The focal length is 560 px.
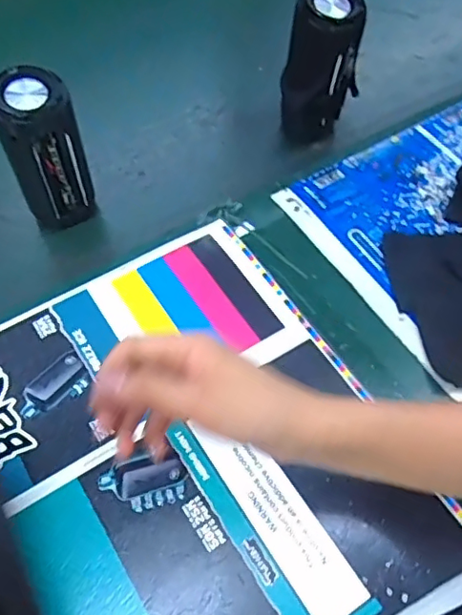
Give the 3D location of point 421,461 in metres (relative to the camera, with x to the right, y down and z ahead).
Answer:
(0.118, 0.096, 0.341)

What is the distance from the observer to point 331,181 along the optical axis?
0.579m

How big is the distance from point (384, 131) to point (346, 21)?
7.08 inches

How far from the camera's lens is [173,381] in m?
0.333

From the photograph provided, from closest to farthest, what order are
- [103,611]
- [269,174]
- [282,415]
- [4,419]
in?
[282,415], [103,611], [4,419], [269,174]

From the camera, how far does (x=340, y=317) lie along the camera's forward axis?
496 millimetres

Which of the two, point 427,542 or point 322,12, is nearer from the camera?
point 427,542

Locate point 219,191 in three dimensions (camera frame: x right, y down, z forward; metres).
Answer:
(-0.012, -0.118, 0.579)

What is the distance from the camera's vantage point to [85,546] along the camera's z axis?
39.6cm

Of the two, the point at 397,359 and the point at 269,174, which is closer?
the point at 397,359

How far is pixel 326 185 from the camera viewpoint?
1.893ft

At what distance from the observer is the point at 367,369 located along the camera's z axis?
0.470 metres

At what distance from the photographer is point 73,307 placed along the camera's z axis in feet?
1.632

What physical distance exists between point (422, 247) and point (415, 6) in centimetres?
38.9

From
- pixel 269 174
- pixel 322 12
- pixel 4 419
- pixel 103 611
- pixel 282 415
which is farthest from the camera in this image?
pixel 269 174

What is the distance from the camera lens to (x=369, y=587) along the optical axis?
14.88 inches

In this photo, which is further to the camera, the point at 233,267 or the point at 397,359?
the point at 233,267

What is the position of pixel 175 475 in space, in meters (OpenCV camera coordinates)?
(-0.043, 0.128, 0.421)

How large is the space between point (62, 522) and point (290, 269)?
0.945ft

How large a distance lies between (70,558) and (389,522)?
233 mm

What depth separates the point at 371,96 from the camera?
66.2 centimetres

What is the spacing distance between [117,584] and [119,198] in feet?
1.214

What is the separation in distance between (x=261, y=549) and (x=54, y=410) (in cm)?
19.6
